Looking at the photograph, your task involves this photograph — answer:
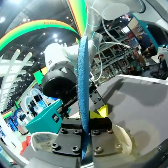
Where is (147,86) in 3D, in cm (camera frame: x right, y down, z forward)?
(30.4, 1.6, 26.2)

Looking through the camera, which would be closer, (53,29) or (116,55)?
(116,55)

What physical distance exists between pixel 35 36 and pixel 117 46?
481.3cm

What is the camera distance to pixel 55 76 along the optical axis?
14.8cm

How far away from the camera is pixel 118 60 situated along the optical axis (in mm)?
2128

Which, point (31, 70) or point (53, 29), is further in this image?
point (31, 70)

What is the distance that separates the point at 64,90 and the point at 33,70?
8044 millimetres

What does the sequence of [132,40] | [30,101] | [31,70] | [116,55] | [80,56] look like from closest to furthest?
[80,56] < [116,55] < [132,40] < [30,101] < [31,70]

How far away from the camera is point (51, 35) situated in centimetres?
412.7

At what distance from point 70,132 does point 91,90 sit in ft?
0.379

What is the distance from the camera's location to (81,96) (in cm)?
7.3

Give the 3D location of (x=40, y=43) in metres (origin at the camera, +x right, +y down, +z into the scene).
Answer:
(-3.315, -3.001, 4.216)

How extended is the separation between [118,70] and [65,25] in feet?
15.129

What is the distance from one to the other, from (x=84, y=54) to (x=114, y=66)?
245.8cm

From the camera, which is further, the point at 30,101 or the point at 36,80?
the point at 36,80

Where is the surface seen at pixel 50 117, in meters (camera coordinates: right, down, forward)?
(-0.218, 0.216, 0.408)

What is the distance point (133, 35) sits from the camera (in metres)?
3.510

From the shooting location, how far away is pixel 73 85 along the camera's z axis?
18.9cm

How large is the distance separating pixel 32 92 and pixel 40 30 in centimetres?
470.3

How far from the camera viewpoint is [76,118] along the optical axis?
0.090 m

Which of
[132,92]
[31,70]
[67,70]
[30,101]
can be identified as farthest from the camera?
[31,70]

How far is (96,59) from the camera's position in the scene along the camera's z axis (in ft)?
7.006

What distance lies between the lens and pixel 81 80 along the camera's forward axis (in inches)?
2.83
